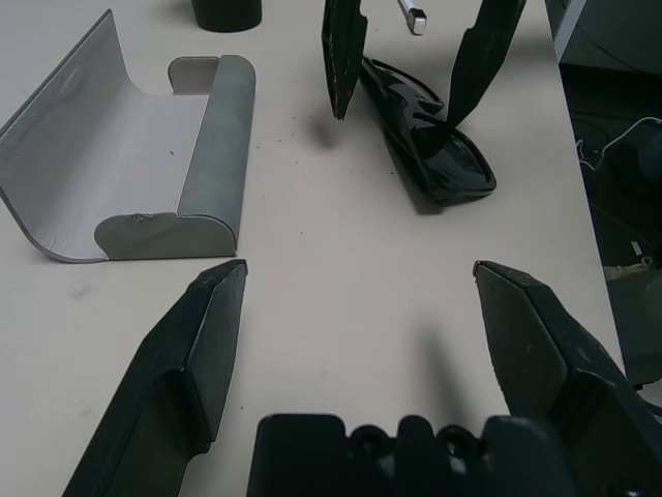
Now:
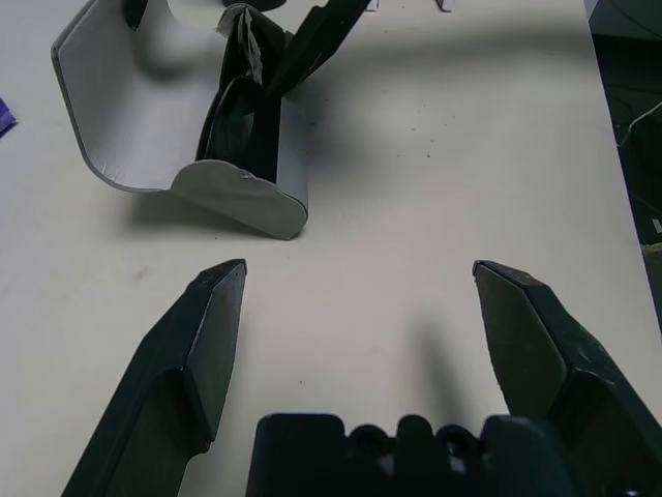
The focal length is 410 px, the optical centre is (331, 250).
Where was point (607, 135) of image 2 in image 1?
[571, 155]
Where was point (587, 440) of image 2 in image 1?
on the gripper
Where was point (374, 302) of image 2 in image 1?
[327, 323]
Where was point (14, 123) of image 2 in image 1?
out of view
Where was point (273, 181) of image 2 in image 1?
moved
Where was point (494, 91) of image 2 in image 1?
hidden
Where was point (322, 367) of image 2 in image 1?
[266, 393]
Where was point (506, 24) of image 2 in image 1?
hidden
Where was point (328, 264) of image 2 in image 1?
[281, 283]
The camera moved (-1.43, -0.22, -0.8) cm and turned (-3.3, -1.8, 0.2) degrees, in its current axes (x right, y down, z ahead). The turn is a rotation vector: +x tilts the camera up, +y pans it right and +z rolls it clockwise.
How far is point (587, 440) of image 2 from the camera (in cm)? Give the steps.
Match in image 1: it moves with the camera, so can't triangulate
Estimated depth ≈ 7.6 cm
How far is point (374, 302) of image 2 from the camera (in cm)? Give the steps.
Match in image 1: (327, 323)
Lens distortion: small
Corrected for the turn = (327, 323) rotated by (3.3, 1.8, -0.2) degrees = (340, 299)
Shift in x = 340 - 374 = -34 px
Pixels from centre = 340 - 331 = 9 px
Depth = (focal length * move right - pixels from centre * move ahead) / shift = (410 * (-1.43) - 9 * (-0.8)) / (-34) = (-586.3 - (-7.2)) / (-34) = -579.1 / (-34) = 17.0 cm
